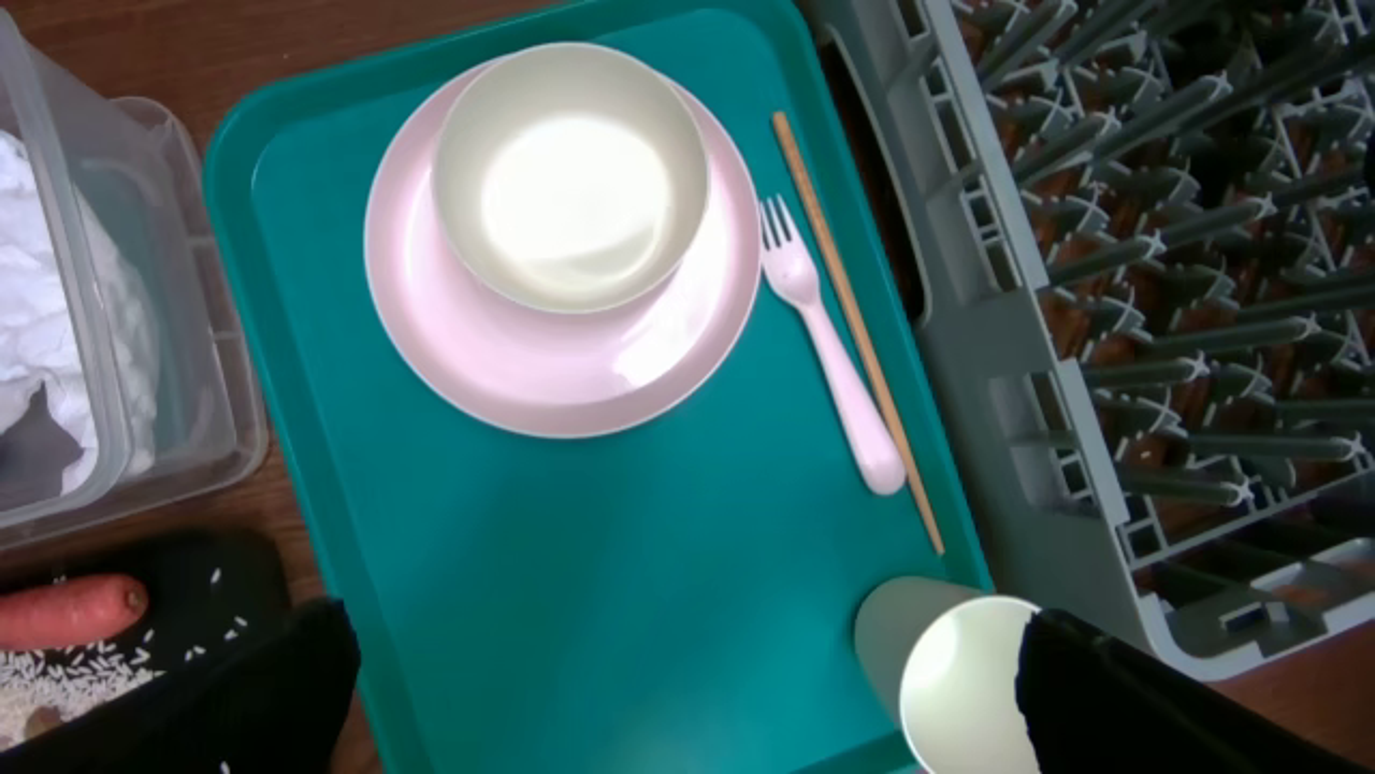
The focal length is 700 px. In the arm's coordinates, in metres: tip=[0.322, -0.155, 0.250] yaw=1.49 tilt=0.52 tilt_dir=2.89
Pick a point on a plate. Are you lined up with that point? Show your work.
Plate: pixel (555, 375)
Where the gripper would land: (638, 487)
Offset right in the image: about -0.040 m
Offset up in the image: about 0.054 m
Image right, in the arm's axes = (cos(yaw), sin(yaw)) = (cos(1.49), sin(1.49)) = (0.081, 0.997)
Image up, in the arm's axes = (-sin(yaw), cos(yaw)) = (-0.997, 0.081)
Move = offset right * image right + offset up * image up = -0.040 * (0.081, 0.997) + 0.054 * (-0.997, 0.081) = (-0.057, -0.036) m
Target = tip + move = (0.322, -0.155) + (-0.057, -0.036) = (0.265, -0.191) m
Distance to move = sqrt((-0.057)^2 + (-0.036)^2) = 0.067 m
Lined up (within 0.02 m)? 0.067 >= 0.02, so no
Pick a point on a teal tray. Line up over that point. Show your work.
Teal tray: pixel (604, 603)
Where the gripper would land: (638, 487)
Offset right in the image: about -0.015 m
Offset up in the image: about -0.057 m
Image right, in the arm's axes = (cos(yaw), sin(yaw)) = (cos(1.49), sin(1.49)) = (0.081, 0.997)
Image up, in the arm's axes = (-sin(yaw), cos(yaw)) = (-0.997, 0.081)
Move = offset right * image right + offset up * image up = -0.015 * (0.081, 0.997) + (-0.057) * (-0.997, 0.081) = (0.056, -0.020) m
Target = tip + move = (0.322, -0.155) + (0.056, -0.020) = (0.378, -0.175) m
Distance to move = sqrt(0.056^2 + (-0.020)^2) = 0.059 m
Lined up before the move (within 0.02 m)? 0.059 >= 0.02, so no
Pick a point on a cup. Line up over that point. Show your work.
Cup: pixel (937, 633)
Where the gripper would land: (638, 487)
Offset right in the image: about 0.115 m
Offset up in the image: about -0.051 m
Image right, in the arm's axes = (cos(yaw), sin(yaw)) = (cos(1.49), sin(1.49)) = (0.081, 0.997)
Image up, in the arm's axes = (-sin(yaw), cos(yaw)) = (-0.997, 0.081)
Move = offset right * image right + offset up * image up = 0.115 * (0.081, 0.997) + (-0.051) * (-0.997, 0.081) = (0.060, 0.111) m
Target = tip + move = (0.322, -0.155) + (0.060, 0.111) = (0.382, -0.044) m
Distance to move = sqrt(0.060^2 + 0.111^2) = 0.126 m
Lined up before the move (within 0.02 m)? 0.126 >= 0.02, so no
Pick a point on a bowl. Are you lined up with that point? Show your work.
Bowl: pixel (570, 183)
Where the gripper would land: (638, 487)
Offset right in the image: about -0.035 m
Offset up in the image: about 0.149 m
Image right, in the arm's axes = (cos(yaw), sin(yaw)) = (cos(1.49), sin(1.49)) = (0.081, 0.997)
Image up, in the arm's axes = (-sin(yaw), cos(yaw)) = (-0.997, 0.081)
Move = offset right * image right + offset up * image up = -0.035 * (0.081, 0.997) + 0.149 * (-0.997, 0.081) = (-0.151, -0.023) m
Target = tip + move = (0.322, -0.155) + (-0.151, -0.023) = (0.171, -0.178) m
Distance to move = sqrt((-0.151)^2 + (-0.023)^2) = 0.153 m
Lined up (within 0.02 m)? 0.153 >= 0.02, so no
